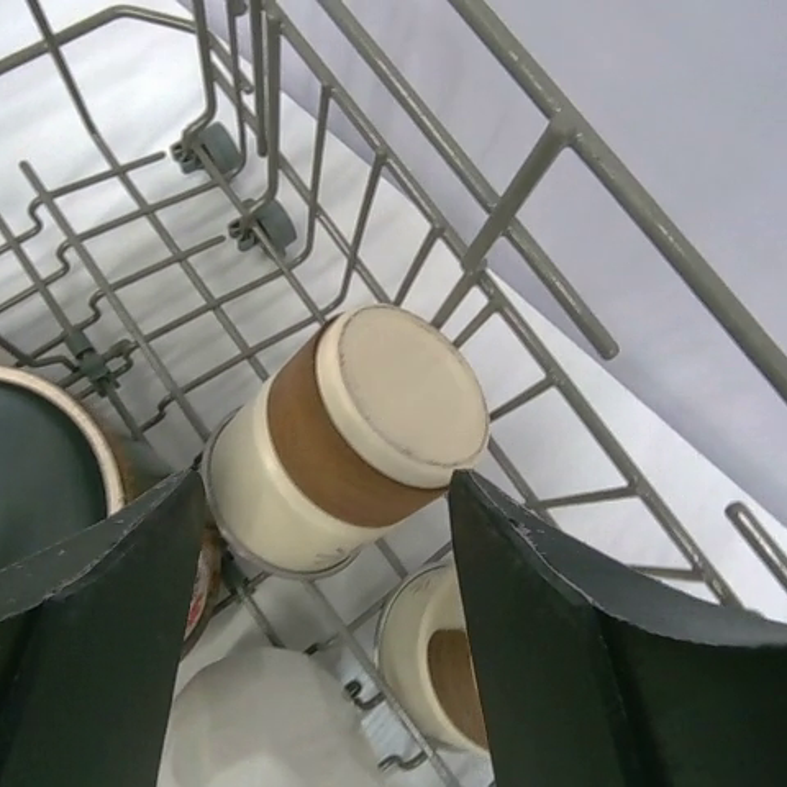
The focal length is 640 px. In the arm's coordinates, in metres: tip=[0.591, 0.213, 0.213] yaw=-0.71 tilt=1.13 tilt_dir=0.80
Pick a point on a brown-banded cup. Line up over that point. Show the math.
Brown-banded cup: at (350, 435)
Where the gripper would land: (302, 507)
Offset right in the picture ≈ 0.011 m
Offset up in the picture ≈ 0.019 m
Picture right, in the arm's axes = (cos(yaw), sin(yaw)) = (cos(-0.71), sin(-0.71)) = (0.758, -0.652)
Picture up, in the arm's axes = (-sin(yaw), cos(yaw)) = (0.652, 0.758)
Move = offset right * picture right + offset up * picture up = 0.011 * (0.758, -0.652) + 0.019 * (0.652, 0.758) = (0.021, 0.007) m
Goal = tip + move = (0.591, 0.213) + (0.021, 0.007) = (0.612, 0.220) m
Distance to move = sqrt(0.021^2 + 0.007^2) = 0.022 m
Already lined up (within 0.02 m)? 0.022 >= 0.02, so no
